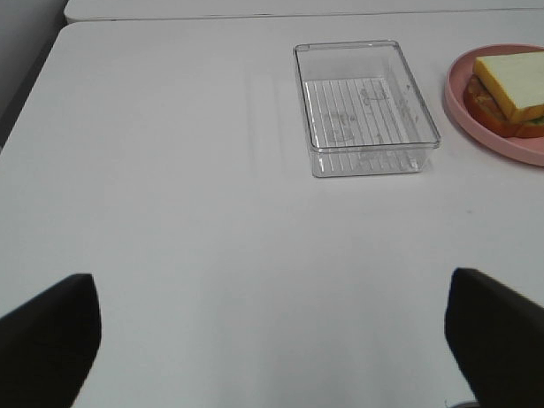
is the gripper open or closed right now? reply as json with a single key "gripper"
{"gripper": "open"}
What's the 3D distance point x=385, y=142 to the sandwich at x=517, y=91? Use a full sentence.
The real-world distance between point x=385, y=142 and the sandwich at x=517, y=91 is approximately 15.4 cm.
camera to point x=385, y=142 distance pls
Use a full sentence.
The depth of point x=385, y=142 is 51.1 cm.
Of point x=171, y=327 and the sandwich at x=517, y=91, is the latter farther from the camera? Write 1 for yes and 0 for no.
1
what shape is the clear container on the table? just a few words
rectangular, like an open box
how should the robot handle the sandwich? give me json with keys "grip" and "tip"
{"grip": "gentle", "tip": "hold it lightly by the sides and keep it level so the bread isn't squashed and the filling doesn't fall out"}
How far is point x=233, y=24 from me, looking through this camera? Use a full sentence.
Point x=233, y=24 sits 67.2 cm from the camera.
